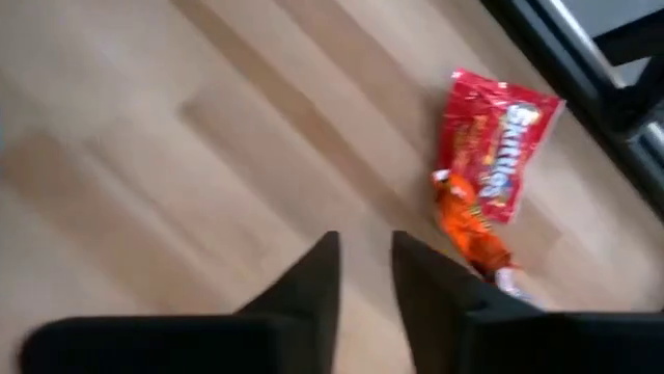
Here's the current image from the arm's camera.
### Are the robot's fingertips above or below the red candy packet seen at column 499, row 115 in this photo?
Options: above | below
below

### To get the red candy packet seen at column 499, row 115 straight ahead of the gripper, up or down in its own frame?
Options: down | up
up

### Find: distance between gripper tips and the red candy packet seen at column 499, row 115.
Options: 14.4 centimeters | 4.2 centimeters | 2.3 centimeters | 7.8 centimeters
14.4 centimeters

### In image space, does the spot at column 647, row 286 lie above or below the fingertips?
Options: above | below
below

